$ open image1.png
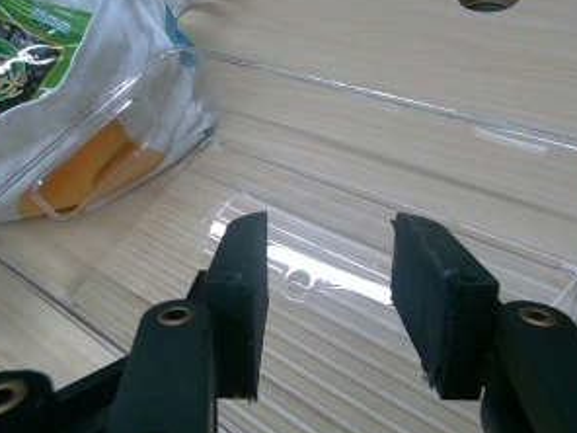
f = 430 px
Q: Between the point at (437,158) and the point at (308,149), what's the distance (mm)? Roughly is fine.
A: 86 millimetres.
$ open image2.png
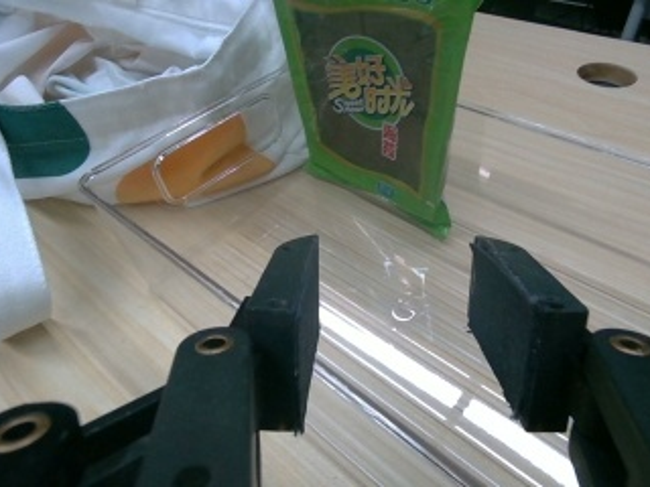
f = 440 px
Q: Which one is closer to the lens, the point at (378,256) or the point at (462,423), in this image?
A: The point at (462,423).
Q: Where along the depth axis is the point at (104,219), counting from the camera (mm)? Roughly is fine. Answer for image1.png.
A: 293 millimetres.
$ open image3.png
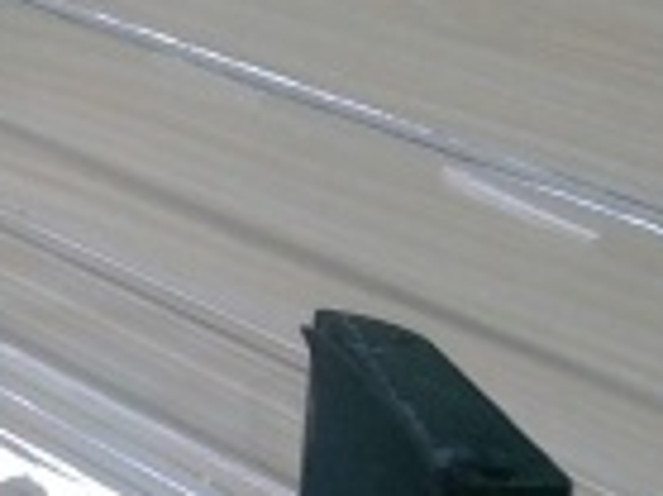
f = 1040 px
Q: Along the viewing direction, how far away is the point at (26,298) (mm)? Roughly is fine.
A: 261 millimetres.
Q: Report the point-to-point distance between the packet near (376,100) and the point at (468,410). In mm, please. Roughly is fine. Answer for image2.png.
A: 155 millimetres.
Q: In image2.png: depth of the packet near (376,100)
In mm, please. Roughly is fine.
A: 224 millimetres.
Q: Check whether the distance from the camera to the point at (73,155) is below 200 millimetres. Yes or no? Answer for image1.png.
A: No.
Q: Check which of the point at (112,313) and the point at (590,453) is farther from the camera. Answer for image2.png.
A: The point at (112,313).
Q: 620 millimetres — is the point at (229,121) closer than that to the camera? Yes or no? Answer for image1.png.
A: Yes.
